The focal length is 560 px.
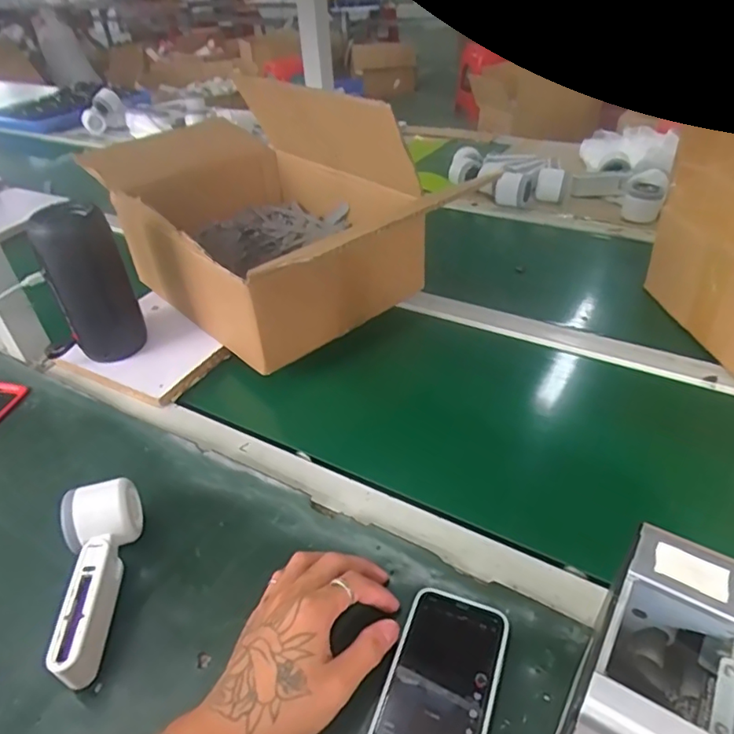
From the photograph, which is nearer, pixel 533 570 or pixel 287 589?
pixel 287 589

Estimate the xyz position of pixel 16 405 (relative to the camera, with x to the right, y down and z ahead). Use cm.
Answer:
(-41.7, 4.6, 66.9)

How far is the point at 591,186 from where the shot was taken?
1.07m

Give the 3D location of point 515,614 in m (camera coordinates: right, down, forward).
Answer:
(0.115, 0.192, 0.434)

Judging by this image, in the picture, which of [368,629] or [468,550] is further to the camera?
[468,550]

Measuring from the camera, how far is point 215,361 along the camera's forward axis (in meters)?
0.71

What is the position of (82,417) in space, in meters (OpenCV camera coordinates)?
(-0.329, 0.059, 0.648)

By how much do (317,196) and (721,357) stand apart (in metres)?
0.61

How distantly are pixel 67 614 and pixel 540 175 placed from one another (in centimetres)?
98.2

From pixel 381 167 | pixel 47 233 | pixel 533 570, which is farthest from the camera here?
pixel 381 167

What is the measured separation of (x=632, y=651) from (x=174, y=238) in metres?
0.60

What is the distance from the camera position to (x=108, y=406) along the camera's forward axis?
66.1cm

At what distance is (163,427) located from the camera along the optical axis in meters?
0.63

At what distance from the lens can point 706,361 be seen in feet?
2.21

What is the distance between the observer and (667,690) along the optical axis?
359mm

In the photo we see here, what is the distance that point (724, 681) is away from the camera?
0.917 feet

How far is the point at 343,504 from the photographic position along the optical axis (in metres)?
0.53

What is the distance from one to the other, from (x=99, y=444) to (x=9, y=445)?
99 mm

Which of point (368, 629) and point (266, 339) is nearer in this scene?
point (368, 629)

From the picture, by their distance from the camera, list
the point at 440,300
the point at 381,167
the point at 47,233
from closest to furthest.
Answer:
the point at 47,233 < the point at 381,167 < the point at 440,300

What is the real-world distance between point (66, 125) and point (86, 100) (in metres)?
0.14

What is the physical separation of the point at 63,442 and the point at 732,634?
624 mm

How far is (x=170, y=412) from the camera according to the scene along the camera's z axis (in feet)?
2.14
